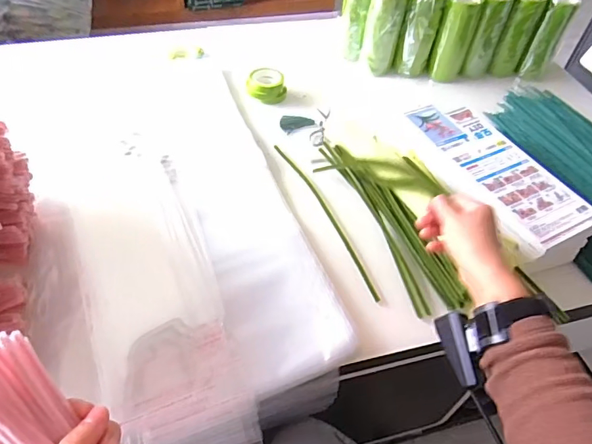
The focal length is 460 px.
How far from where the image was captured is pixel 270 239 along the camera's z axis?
1.931ft

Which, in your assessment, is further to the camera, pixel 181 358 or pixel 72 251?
pixel 72 251

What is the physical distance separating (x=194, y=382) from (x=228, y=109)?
1.548 ft

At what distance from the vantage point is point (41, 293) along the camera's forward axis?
52.1 centimetres

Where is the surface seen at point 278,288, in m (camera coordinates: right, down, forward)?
(-0.021, 0.077, 0.538)

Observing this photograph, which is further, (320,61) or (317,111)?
(320,61)

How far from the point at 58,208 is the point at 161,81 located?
335mm

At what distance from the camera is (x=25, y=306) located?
1.662 ft

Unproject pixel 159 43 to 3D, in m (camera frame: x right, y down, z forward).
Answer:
(-0.272, -0.357, 0.919)

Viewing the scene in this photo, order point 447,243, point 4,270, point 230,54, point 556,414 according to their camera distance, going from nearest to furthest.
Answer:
1. point 556,414
2. point 447,243
3. point 4,270
4. point 230,54

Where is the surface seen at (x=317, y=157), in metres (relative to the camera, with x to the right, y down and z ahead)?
(0.033, -0.097, 0.697)

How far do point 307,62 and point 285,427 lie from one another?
649mm

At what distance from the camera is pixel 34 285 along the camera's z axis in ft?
1.724

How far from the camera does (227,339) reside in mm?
498

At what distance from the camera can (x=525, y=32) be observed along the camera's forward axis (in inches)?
34.16

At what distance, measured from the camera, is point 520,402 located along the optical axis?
1.165ft

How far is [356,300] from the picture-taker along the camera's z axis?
54.3 cm

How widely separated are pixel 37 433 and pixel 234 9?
2242 mm

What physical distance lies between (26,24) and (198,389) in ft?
5.630

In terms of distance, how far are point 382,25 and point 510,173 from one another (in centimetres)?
37.1

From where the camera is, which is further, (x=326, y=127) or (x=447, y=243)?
(x=326, y=127)

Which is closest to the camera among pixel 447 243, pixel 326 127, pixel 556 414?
pixel 556 414

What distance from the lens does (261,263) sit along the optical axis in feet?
1.841
